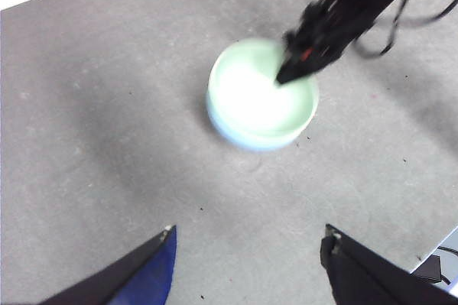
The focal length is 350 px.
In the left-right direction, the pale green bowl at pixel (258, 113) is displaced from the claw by 0.012 m right.
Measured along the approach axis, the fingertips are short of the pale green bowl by 0.384 m.
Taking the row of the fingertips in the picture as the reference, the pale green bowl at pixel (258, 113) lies above it.
